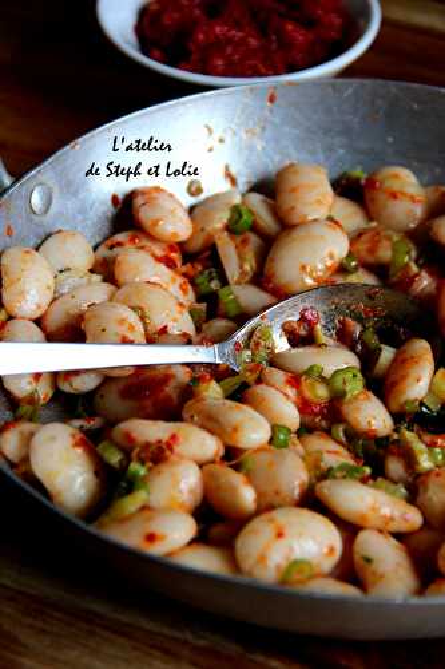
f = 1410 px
the chopped herb at x=348, y=471 maximum length = 0.4 in
more distant of the chopped scallion at x=400, y=256 / the chopped herb at x=348, y=471 = the chopped scallion
the white bean at x=169, y=439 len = 1.0 in
est. length of the chopped scallion at x=400, y=256 = 0.5 in
the chopped scallion at x=400, y=256 - width = 0.2 in
